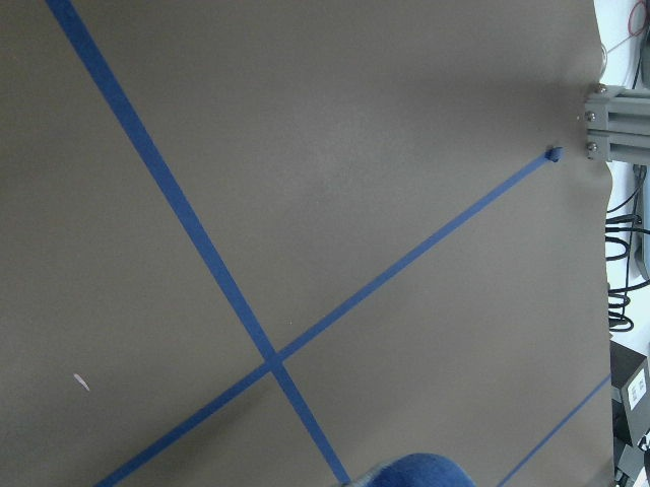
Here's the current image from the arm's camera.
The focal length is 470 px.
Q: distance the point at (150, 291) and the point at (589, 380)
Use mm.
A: 613 millimetres
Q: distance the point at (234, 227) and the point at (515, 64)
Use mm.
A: 273 millimetres
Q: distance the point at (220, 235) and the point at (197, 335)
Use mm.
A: 69 millimetres
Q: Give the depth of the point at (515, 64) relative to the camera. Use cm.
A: 39.3 centimetres
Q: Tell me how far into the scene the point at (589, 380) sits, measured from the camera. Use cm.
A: 64.8 centimetres
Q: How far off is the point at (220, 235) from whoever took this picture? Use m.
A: 0.301 metres
